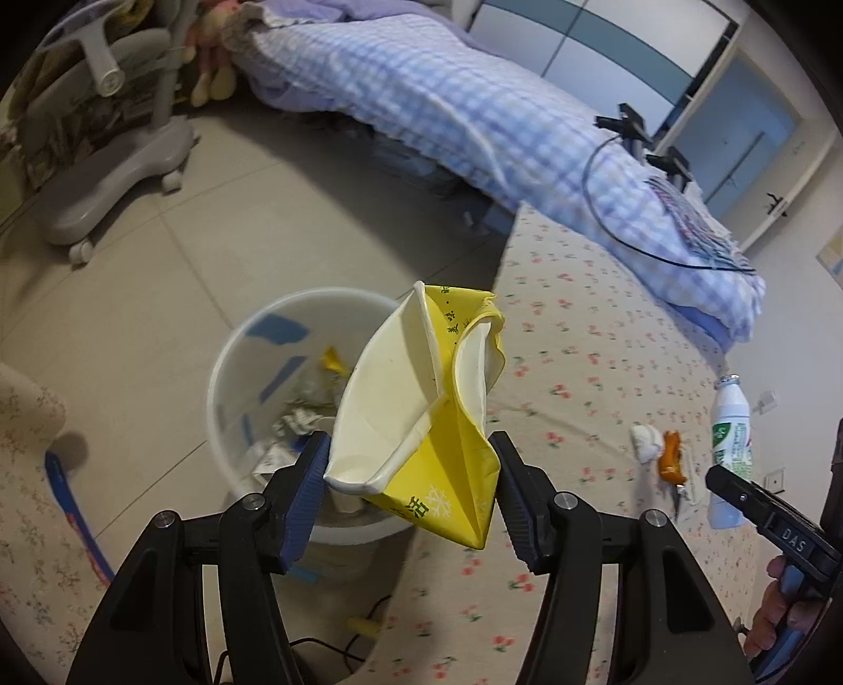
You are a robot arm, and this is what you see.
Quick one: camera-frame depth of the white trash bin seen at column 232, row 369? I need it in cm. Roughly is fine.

About 21 cm

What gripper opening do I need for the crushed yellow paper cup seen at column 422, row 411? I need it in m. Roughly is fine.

About 0.04 m

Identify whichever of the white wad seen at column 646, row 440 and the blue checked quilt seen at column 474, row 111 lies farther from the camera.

The blue checked quilt

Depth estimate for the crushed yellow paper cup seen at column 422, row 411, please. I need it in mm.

About 97 mm

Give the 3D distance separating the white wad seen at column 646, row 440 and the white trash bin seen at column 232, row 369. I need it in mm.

About 358 mm

